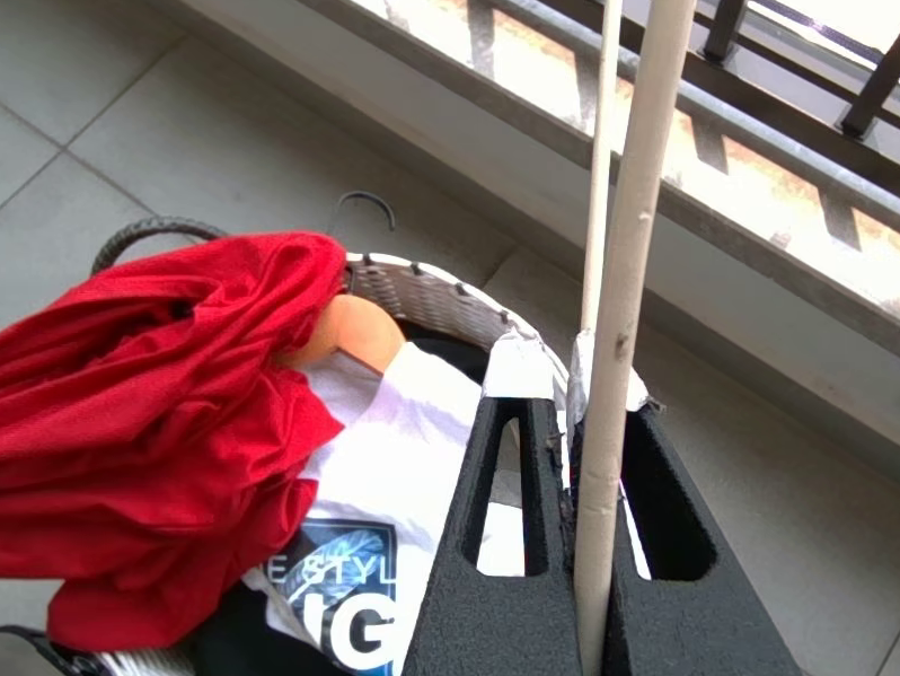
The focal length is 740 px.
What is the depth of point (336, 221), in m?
0.951
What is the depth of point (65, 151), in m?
1.001
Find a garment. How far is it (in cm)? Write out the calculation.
Position in the image: (84, 458)
Edge pixels: (23, 321), (181, 635)
Size in the image = sqrt((181 - 23)^2 + (635 - 321)^2) = 352 px
Physical size ≈ 21.5 cm
Distance from the camera = focal length * physical size / size in the image = 740 * 21.5 / 352 = 45.2 cm
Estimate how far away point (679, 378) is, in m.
0.860
